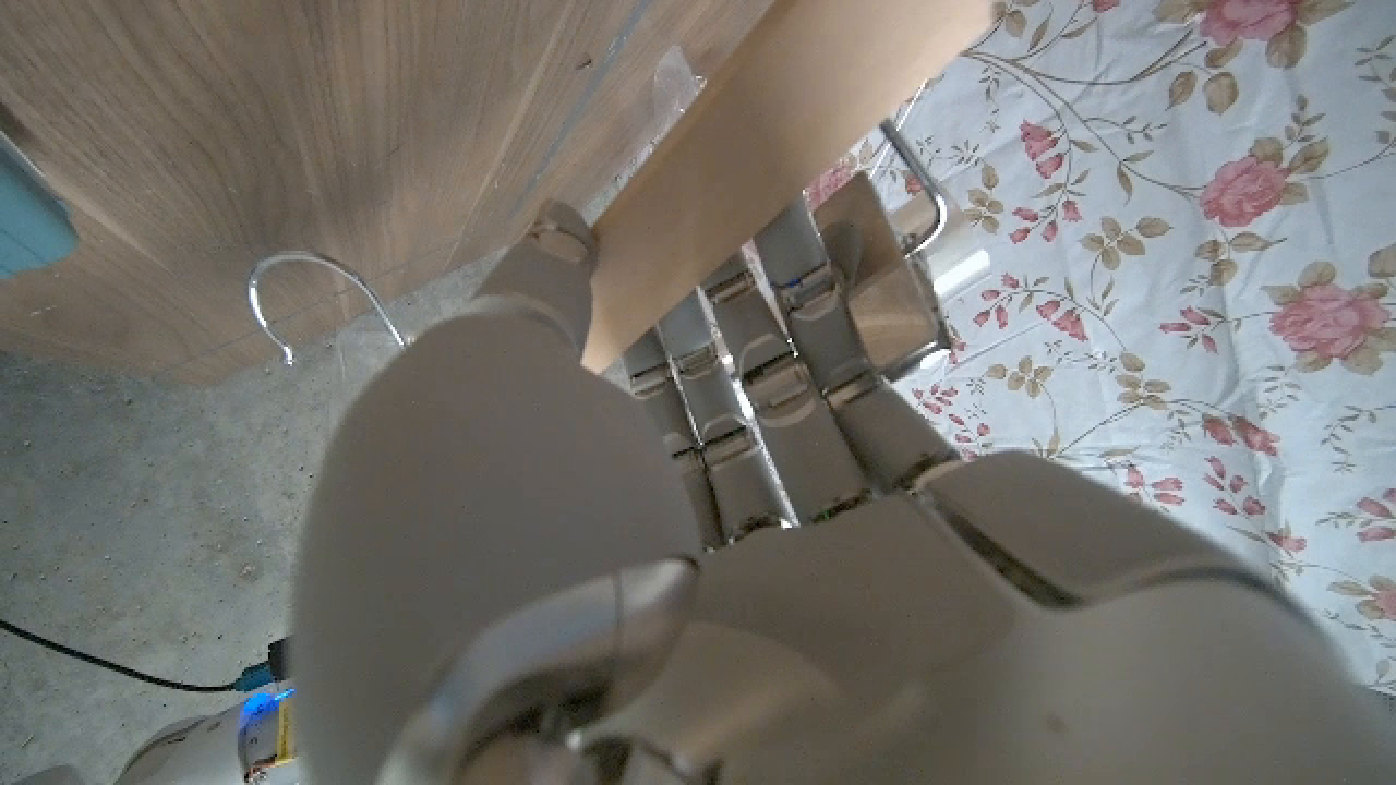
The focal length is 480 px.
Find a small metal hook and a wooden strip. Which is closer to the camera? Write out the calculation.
Small metal hook: pixel (273, 260), depth ~ 41.7 cm
Wooden strip: pixel (832, 62), depth ~ 9.2 cm
Depths: 9.2 < 41.7
Closer to the camera: wooden strip
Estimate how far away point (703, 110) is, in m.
0.097
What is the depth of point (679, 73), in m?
0.549
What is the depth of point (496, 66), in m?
0.341
